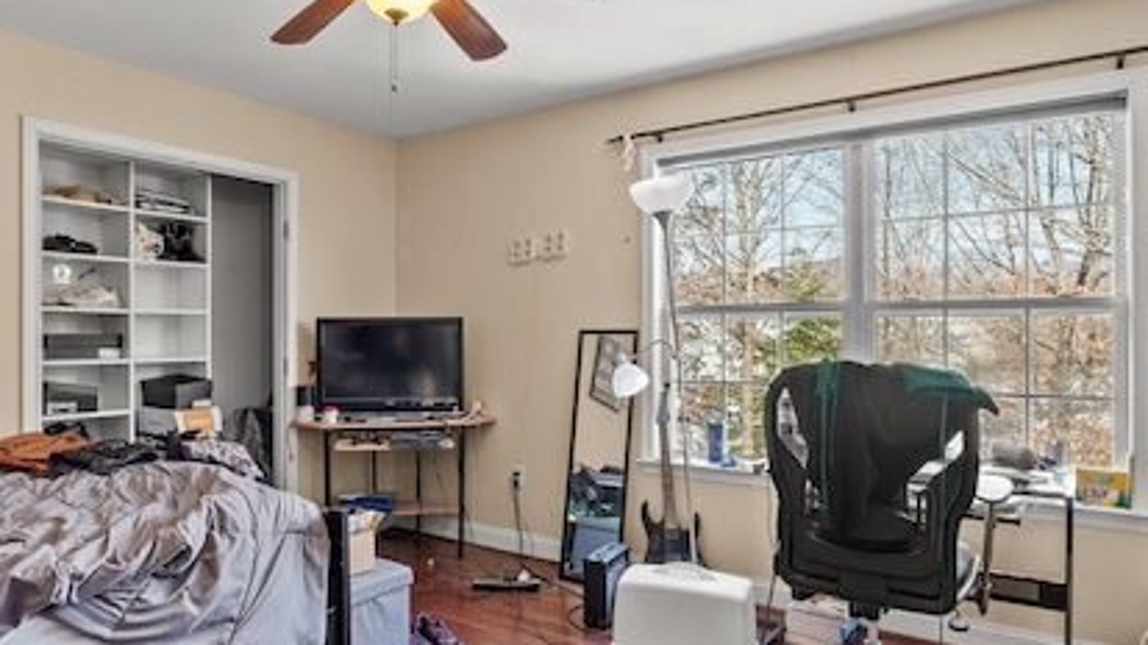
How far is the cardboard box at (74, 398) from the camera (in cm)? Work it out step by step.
Edges: (41, 398), (99, 399)
True size ≈ 27.9 cm
Size in the image = √((99 - 41)² + (399 - 398)²) = 58 px
Focal length ≈ 770 px
Distance = focal length · true size / size in the image = 770 · 27.9 / 58 = 370.4 cm
